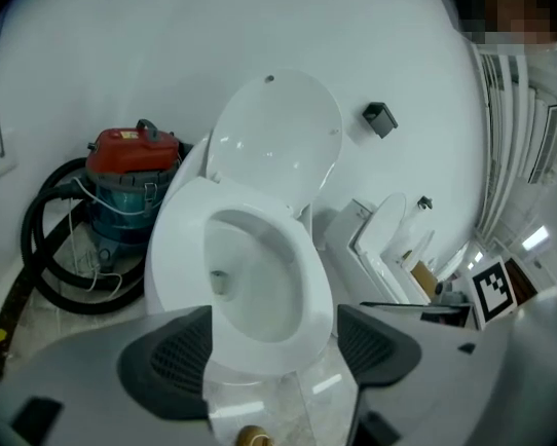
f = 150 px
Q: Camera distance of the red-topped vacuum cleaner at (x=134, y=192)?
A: I'd estimate 13.2 inches.
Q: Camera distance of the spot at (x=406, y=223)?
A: I'd estimate 54.1 inches.
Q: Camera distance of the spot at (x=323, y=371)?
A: I'd estimate 21.0 inches.
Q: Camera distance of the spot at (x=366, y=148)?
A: I'd estimate 32.9 inches.
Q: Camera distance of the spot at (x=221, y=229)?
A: I'd estimate 16.7 inches.
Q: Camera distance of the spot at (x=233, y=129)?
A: I'd estimate 14.4 inches.
